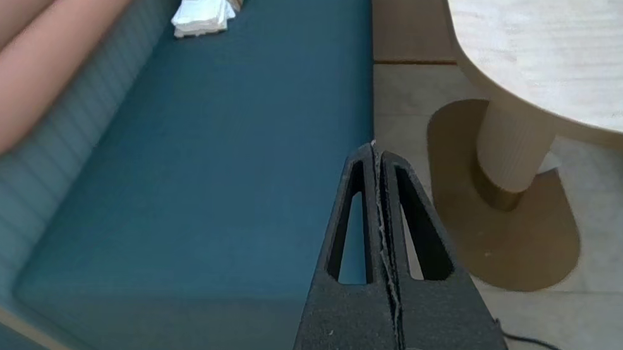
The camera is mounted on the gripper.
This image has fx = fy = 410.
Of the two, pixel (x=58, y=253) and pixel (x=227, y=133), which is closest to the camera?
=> pixel (x=58, y=253)
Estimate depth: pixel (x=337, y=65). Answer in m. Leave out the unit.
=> 0.870
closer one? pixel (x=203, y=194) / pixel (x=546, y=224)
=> pixel (x=203, y=194)
